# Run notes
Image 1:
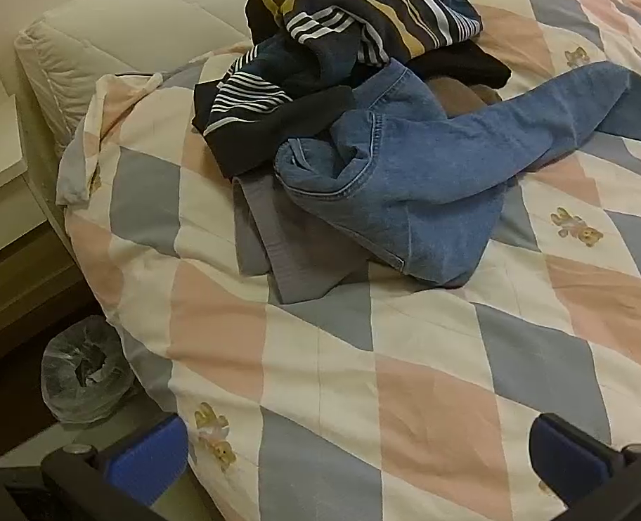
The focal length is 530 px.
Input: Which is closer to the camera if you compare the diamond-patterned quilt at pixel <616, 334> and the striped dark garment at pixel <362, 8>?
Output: Comparing the diamond-patterned quilt at pixel <616, 334> with the striped dark garment at pixel <362, 8>, the nearer to the camera is the diamond-patterned quilt.
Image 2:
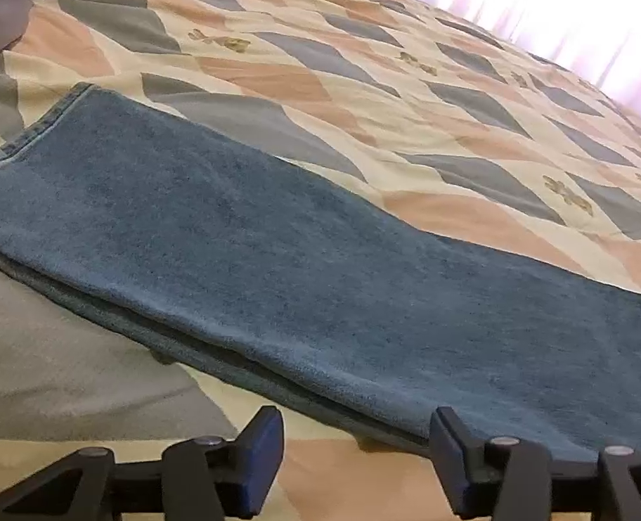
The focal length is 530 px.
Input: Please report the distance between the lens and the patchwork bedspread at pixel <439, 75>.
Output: The camera's distance to the patchwork bedspread at pixel <439, 75> comes out to 0.803 metres.
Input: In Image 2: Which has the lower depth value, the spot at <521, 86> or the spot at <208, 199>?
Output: The nearer to the camera, of the spot at <521, 86> and the spot at <208, 199>, is the spot at <208, 199>.
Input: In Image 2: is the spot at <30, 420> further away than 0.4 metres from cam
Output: No.
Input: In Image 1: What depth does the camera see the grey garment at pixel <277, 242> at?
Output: The grey garment at pixel <277, 242> is at a depth of 0.607 metres.
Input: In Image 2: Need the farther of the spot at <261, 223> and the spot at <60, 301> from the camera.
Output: Of the spot at <261, 223> and the spot at <60, 301>, the one sitting further away is the spot at <261, 223>.
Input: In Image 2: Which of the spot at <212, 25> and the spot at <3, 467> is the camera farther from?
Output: Out of the spot at <212, 25> and the spot at <3, 467>, the one further from the camera is the spot at <212, 25>.
